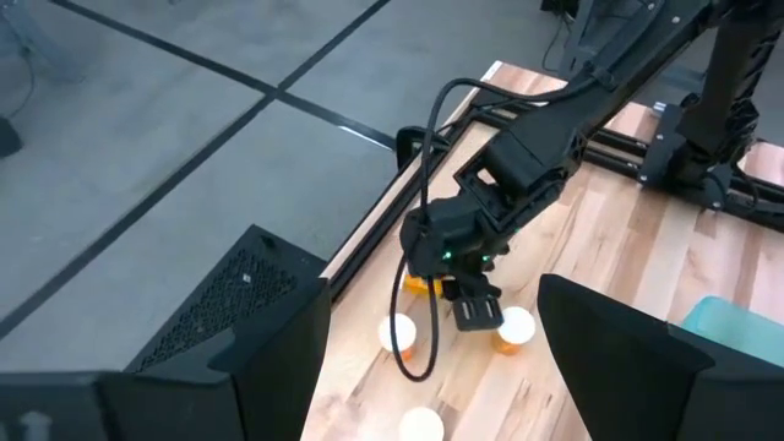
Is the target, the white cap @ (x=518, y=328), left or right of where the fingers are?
Right
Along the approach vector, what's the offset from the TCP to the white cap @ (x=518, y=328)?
11.9 inches
